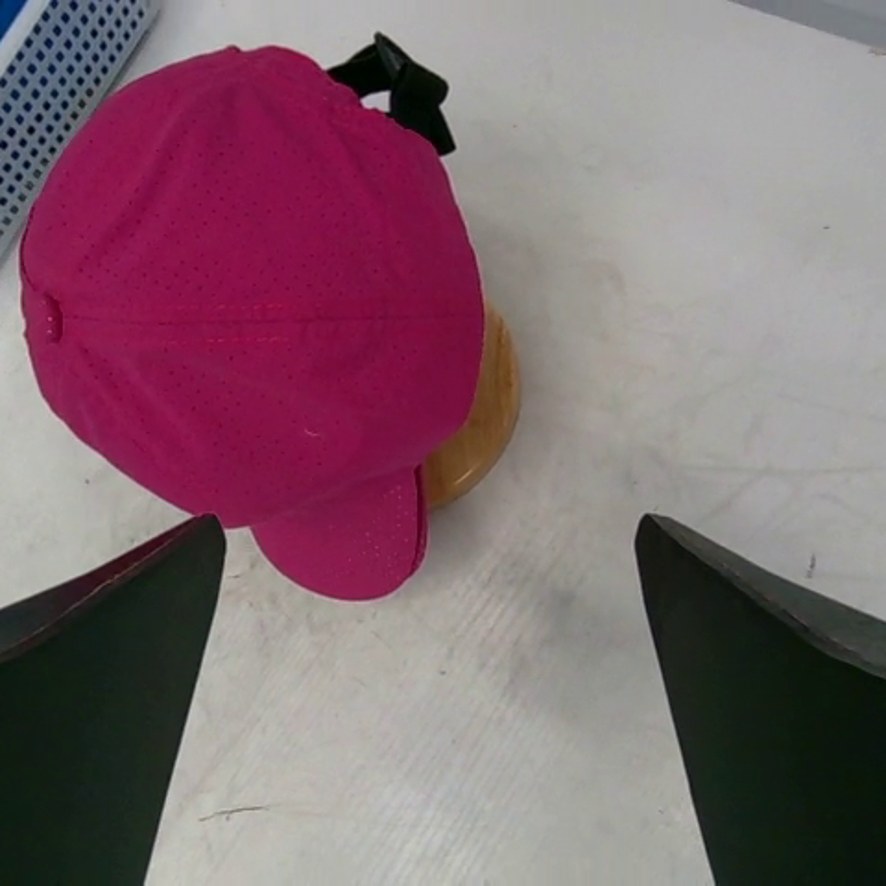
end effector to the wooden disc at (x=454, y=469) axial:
16.6 cm
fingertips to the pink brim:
17.1 cm
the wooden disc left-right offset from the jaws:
Right by 1.3 cm
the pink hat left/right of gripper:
Left
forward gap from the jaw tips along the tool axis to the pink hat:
8.5 cm
